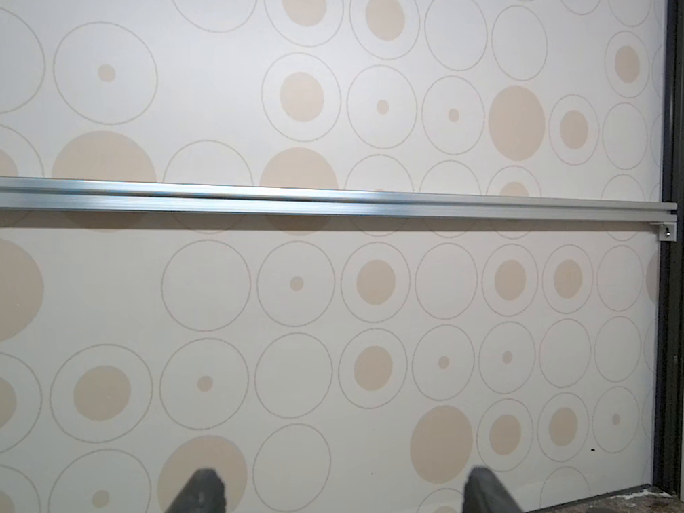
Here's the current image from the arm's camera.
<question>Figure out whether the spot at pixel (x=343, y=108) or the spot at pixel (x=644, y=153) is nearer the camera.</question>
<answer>the spot at pixel (x=343, y=108)</answer>
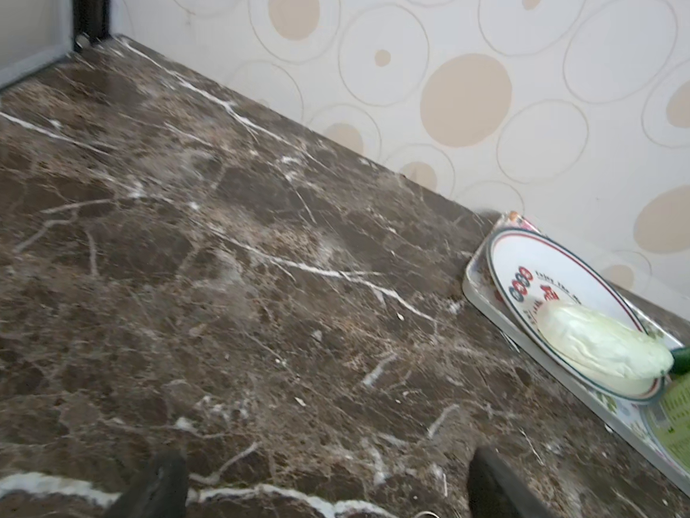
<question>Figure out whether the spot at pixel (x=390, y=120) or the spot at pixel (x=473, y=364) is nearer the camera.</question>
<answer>the spot at pixel (x=473, y=364)</answer>
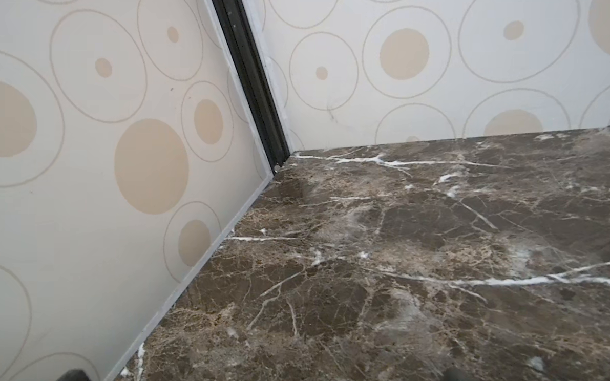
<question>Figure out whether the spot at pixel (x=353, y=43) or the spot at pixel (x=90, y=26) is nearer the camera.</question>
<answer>the spot at pixel (x=90, y=26)</answer>
